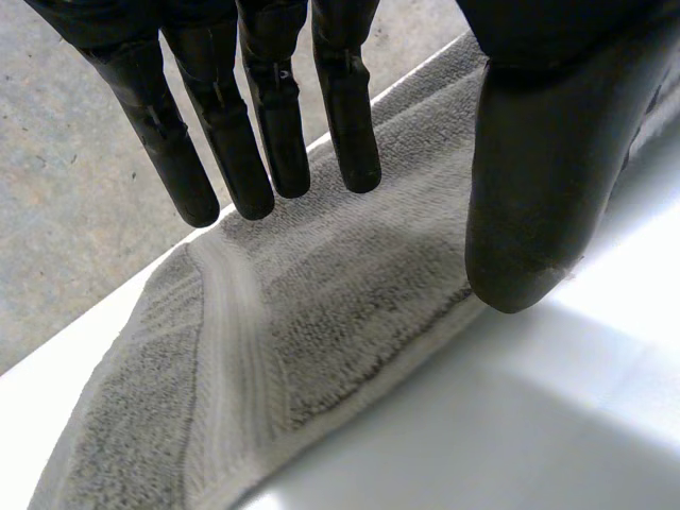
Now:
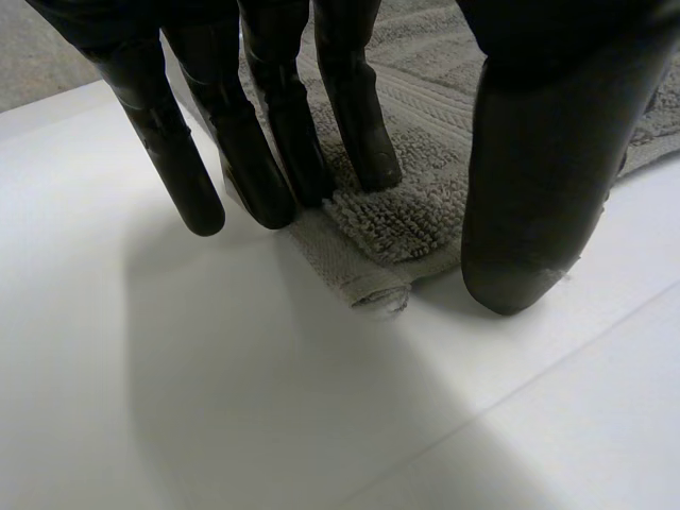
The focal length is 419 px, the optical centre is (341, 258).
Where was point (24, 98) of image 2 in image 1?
[73, 315]
